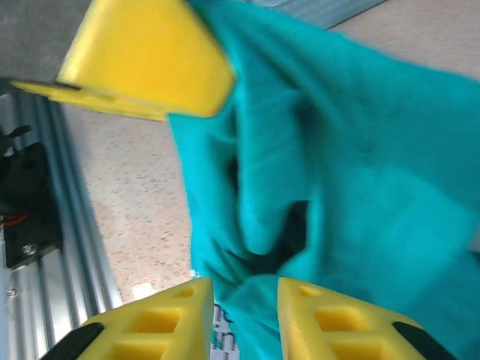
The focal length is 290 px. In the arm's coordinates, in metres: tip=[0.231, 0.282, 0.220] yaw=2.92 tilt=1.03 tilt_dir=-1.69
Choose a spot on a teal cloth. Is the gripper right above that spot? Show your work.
Teal cloth: at (332, 176)
Going straight down, the gripper lands at: (259, 310)
Error right in the picture ≈ 0.033 m
Error up in the picture ≈ 0.037 m
Picture right, in the arm's axes = (cos(yaw), sin(yaw)) = (cos(2.92), sin(2.92)) = (-0.976, 0.220)
Picture up, in the arm's axes = (-sin(yaw), cos(yaw)) = (-0.220, -0.976)
Move = error right * picture right + error up * picture up = 0.033 * (-0.976, 0.220) + 0.037 * (-0.220, -0.976) = (-0.040, -0.029) m
Target = tip + move = (0.231, 0.282) + (-0.040, -0.029) = (0.191, 0.253) m
Distance to move = sqrt((-0.040)^2 + (-0.029)^2) = 0.049 m
Lined up (within 0.02 m)? 0.049 >= 0.02, so no
